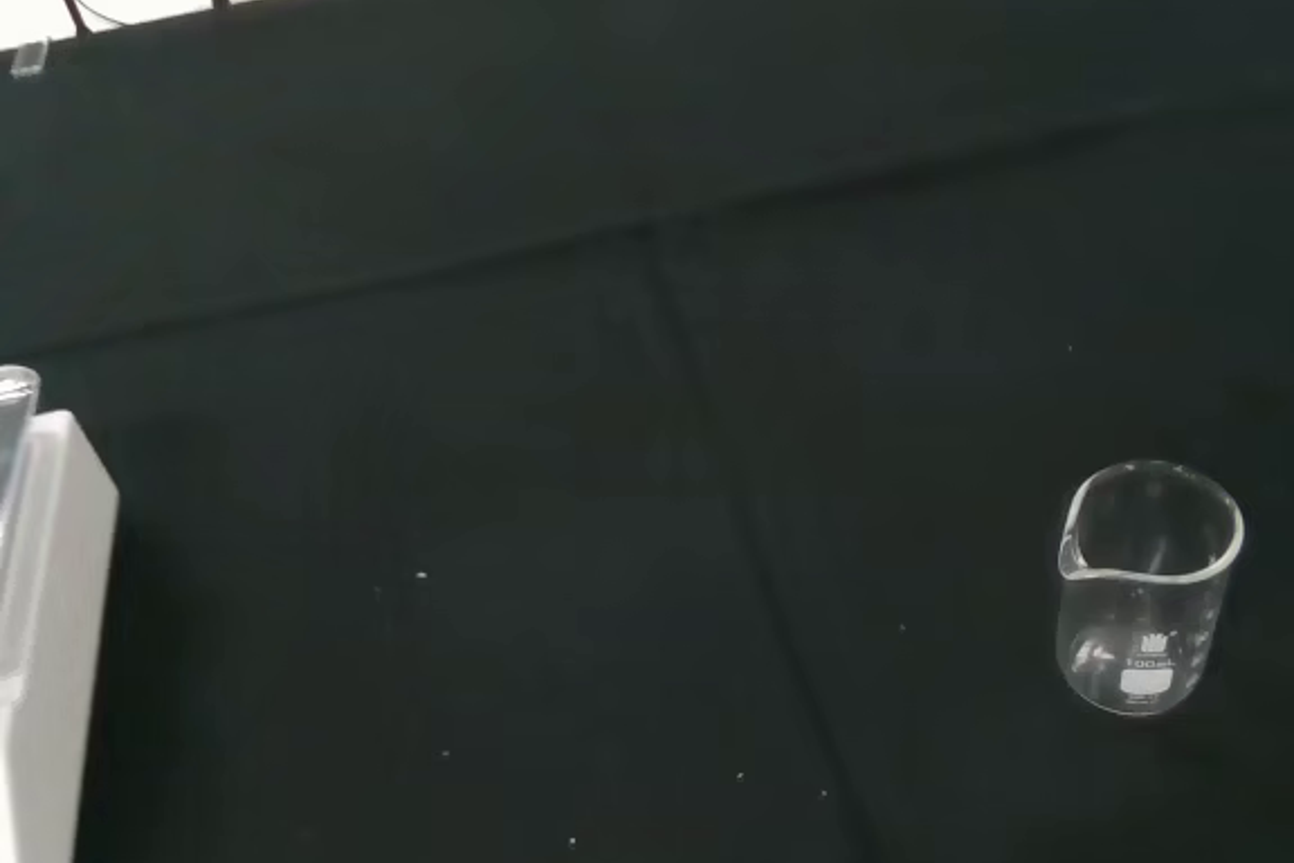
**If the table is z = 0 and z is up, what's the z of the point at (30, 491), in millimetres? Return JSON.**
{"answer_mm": 62}

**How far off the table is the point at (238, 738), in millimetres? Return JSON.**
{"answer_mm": 0}

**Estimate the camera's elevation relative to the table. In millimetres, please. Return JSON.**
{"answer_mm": 412}

